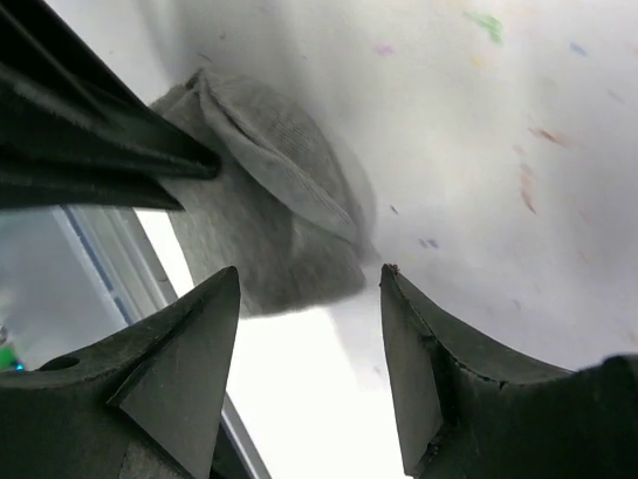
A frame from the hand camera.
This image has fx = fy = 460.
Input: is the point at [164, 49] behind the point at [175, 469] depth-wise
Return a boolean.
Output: True
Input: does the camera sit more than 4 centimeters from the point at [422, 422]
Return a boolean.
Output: True
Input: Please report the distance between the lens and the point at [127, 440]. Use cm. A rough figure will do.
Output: Roughly 7 centimeters from the viewpoint.
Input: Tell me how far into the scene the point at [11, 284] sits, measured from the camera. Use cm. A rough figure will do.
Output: 52 centimeters or so.
